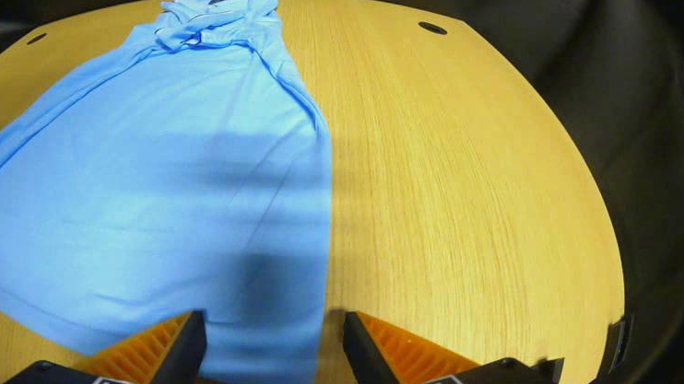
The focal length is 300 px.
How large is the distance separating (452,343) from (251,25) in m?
0.419

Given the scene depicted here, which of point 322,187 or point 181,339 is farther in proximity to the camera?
point 322,187

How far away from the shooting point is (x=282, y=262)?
151 mm

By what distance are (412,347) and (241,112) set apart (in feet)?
0.690

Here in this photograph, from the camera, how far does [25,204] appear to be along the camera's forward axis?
11.9 cm

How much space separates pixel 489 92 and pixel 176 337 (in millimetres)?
399

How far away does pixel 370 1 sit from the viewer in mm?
490

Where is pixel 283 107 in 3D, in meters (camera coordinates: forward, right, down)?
(0.224, -0.045, -0.078)

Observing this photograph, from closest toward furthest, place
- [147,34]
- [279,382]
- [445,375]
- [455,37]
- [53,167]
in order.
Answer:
[445,375], [279,382], [53,167], [147,34], [455,37]

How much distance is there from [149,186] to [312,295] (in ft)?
0.416

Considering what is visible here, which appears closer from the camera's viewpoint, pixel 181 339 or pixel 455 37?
pixel 181 339

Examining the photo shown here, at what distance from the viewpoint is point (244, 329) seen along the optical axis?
126mm

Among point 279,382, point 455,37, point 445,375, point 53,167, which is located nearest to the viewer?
point 445,375

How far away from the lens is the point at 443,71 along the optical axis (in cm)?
32.3

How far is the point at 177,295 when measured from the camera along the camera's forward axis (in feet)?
0.416

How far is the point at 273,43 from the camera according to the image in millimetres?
278

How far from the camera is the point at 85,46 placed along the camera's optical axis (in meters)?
0.261

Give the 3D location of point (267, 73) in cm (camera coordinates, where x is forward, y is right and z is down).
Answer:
(25.1, -6.5, -12.8)

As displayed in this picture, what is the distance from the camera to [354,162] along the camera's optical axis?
203 mm

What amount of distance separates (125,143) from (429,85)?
0.972 feet

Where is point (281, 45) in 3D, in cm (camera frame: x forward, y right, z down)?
(28.0, -5.7, -18.2)

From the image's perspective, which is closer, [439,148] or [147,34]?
[439,148]

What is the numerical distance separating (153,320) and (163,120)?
170 millimetres
